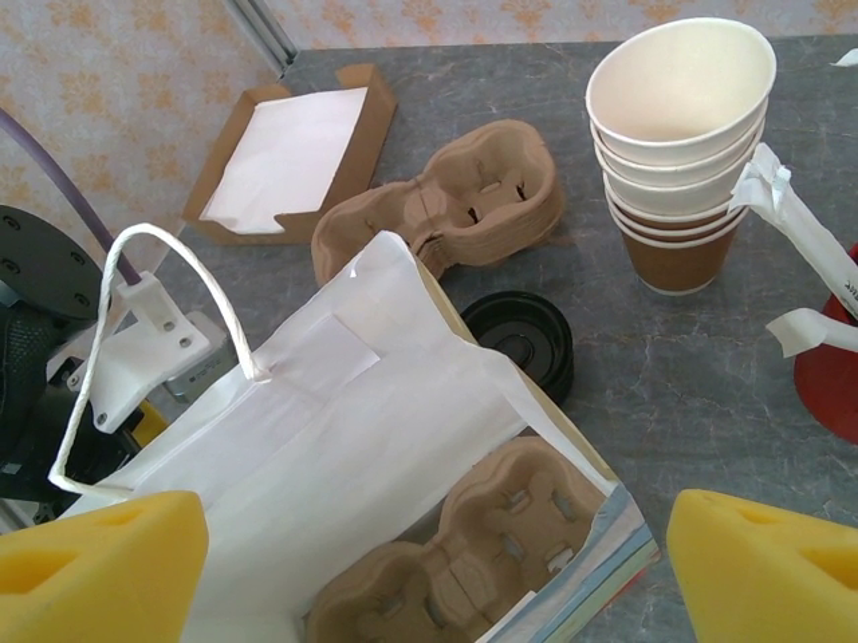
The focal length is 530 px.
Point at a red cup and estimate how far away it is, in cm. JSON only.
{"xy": [826, 369], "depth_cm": 29.1}
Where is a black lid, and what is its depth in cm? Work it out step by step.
Location: (519, 324)
Endpoints: (482, 298), (573, 368)
Span in the image = √((573 - 482)² + (368 - 298)²) = 115 px
Real span ≈ 8.4 cm
Distance from the camera = focal length × real span / span in the image = 530 × 8.4 / 115 = 38.7 cm
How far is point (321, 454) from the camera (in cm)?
25.1
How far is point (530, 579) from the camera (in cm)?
35.1
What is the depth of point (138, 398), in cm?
22.0
